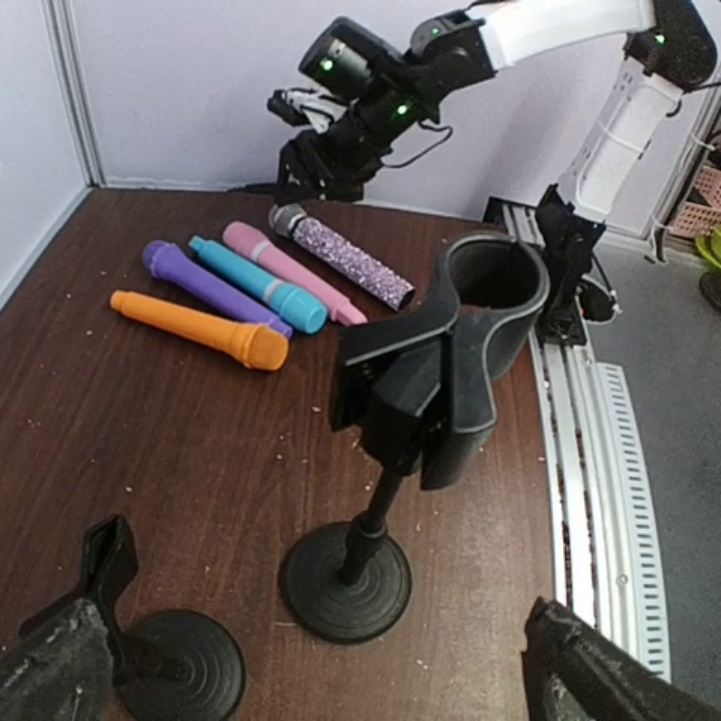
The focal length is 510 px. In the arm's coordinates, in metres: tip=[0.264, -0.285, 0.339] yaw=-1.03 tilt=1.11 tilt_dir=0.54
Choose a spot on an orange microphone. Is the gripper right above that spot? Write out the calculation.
Orange microphone: pixel (254, 344)
Where the gripper would land: (314, 701)
Gap right in the picture ≈ -0.065 m
Gap up in the picture ≈ 0.338 m
Picture right, in the arm's axes = (cos(yaw), sin(yaw)) = (cos(-1.03), sin(-1.03)) = (0.515, -0.857)
Picture up, in the arm's axes = (-sin(yaw), cos(yaw)) = (0.857, 0.515)
Move = gap right · picture right + gap up · picture up = -0.065 · (0.515, -0.857) + 0.338 · (0.857, 0.515) = (0.256, 0.230) m
Goal = tip + move = (0.264, -0.285) + (0.256, 0.230) = (0.520, -0.055) m
Length of the move = √(0.256² + 0.230²) = 0.344 m
Lined up (within 0.02 m)? 0.344 ≥ 0.02, so no
